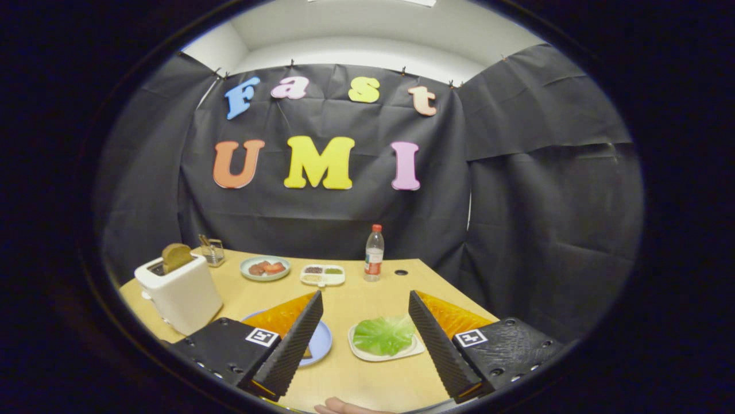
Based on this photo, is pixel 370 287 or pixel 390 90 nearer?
pixel 370 287

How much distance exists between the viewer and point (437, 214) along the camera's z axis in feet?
3.292

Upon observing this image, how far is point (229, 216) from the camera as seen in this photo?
0.775 meters

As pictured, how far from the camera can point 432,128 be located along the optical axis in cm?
97.9

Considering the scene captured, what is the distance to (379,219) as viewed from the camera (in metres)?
0.961

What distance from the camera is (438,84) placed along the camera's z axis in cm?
98.4

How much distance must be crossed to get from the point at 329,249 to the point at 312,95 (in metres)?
1.029

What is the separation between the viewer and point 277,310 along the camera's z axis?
9.5 centimetres

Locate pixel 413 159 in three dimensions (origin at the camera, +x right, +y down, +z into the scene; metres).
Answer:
(0.226, -0.325, 0.974)

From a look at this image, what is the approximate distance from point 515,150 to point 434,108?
0.620 meters

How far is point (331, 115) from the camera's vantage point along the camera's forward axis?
890mm

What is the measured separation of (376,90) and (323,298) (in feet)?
4.105

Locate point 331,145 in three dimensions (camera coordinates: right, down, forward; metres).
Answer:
(-0.217, -0.392, 0.903)

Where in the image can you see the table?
(356, 379)

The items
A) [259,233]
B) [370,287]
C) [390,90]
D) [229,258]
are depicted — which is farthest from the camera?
[390,90]

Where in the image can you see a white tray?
(373, 357)

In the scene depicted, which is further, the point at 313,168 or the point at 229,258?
the point at 313,168

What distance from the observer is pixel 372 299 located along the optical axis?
478 millimetres

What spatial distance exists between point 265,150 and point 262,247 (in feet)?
1.948
